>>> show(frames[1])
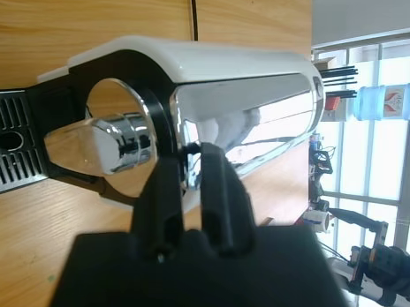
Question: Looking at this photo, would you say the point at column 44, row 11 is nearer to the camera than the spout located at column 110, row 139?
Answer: no

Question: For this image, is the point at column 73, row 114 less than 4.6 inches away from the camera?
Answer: no

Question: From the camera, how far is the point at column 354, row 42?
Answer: 88.3 inches or so.

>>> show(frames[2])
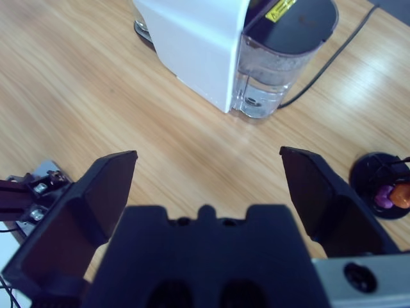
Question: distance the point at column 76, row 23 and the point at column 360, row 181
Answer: My estimate is 25.7 inches.

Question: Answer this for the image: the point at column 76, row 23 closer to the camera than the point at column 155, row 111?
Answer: no

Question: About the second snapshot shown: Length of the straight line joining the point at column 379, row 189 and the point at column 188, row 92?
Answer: ~13.9 inches

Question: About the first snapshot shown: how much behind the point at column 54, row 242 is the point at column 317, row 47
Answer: That's about 74.4 inches.

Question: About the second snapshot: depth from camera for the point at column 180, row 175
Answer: Around 12.9 inches.

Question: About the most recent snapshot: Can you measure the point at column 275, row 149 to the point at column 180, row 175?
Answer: I get 6.7 inches.

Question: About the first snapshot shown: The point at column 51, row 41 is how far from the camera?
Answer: 10.3 inches or so.

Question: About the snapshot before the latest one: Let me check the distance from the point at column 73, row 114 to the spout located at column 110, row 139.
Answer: About 2.9 inches, straight-line.

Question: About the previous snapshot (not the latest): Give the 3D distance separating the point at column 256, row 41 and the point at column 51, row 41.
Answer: Somewhere around 18.0 inches.

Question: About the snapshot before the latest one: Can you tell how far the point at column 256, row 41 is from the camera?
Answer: 23.9 inches, roughly.

